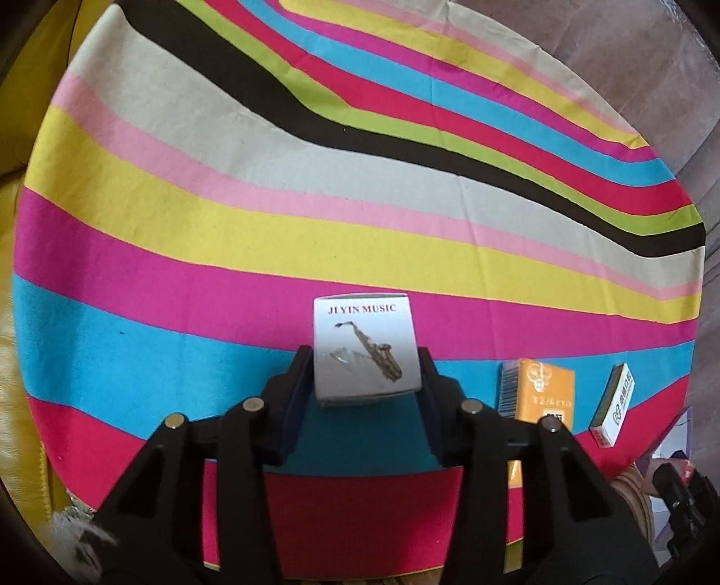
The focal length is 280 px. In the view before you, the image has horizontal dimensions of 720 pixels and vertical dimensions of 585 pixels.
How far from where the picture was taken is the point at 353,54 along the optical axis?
266 mm

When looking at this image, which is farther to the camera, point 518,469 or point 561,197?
point 561,197

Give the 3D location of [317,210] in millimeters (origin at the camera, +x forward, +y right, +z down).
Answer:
(174, -30, -46)

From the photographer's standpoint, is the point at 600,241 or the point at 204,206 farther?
the point at 600,241

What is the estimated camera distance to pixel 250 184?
0.167 m

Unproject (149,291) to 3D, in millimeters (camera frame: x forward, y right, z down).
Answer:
(119, -118, 6)

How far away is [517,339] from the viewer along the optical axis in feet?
0.532

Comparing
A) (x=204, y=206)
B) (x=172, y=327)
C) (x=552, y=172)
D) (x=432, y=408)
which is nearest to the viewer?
(x=432, y=408)

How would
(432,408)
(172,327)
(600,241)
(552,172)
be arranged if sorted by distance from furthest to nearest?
1. (552,172)
2. (600,241)
3. (172,327)
4. (432,408)

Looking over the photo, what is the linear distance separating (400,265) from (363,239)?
0.028 metres

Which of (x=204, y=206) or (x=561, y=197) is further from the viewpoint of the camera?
(x=561, y=197)

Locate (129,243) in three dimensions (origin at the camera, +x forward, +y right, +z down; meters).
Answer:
(0.114, -0.133, -0.021)

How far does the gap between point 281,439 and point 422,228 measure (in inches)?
6.26

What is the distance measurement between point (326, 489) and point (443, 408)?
7.5cm

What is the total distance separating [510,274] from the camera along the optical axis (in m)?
0.187

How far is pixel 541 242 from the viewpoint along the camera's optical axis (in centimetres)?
21.7

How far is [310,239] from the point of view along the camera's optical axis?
163 mm

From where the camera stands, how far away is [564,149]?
0.341 meters

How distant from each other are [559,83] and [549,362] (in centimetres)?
50.5

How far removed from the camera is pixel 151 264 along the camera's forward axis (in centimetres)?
12.3

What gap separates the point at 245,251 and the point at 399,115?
227 millimetres

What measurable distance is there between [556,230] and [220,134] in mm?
315

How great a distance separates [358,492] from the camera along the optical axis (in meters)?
0.104
